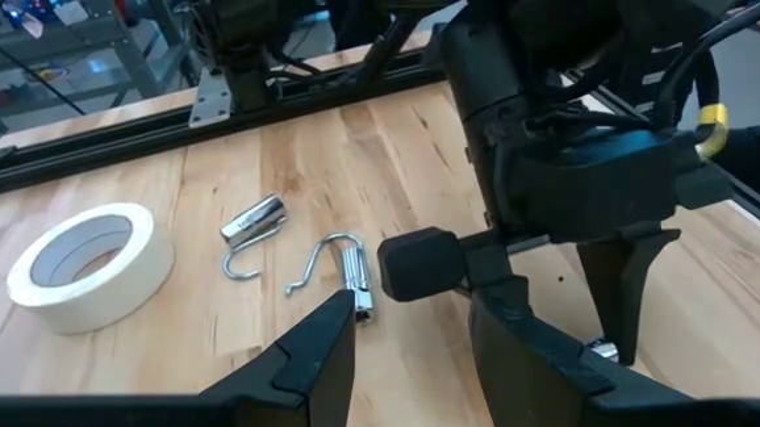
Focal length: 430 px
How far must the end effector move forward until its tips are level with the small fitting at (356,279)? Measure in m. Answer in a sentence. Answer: Only counting the approach direction, the small fitting at (356,279) is forward of the fingertip plane by 0.173 metres.
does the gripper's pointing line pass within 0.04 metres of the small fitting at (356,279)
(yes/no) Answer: no
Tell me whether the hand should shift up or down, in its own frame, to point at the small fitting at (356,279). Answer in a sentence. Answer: In gripper coordinates, pointing straight at the small fitting at (356,279) requires the gripper to move down.
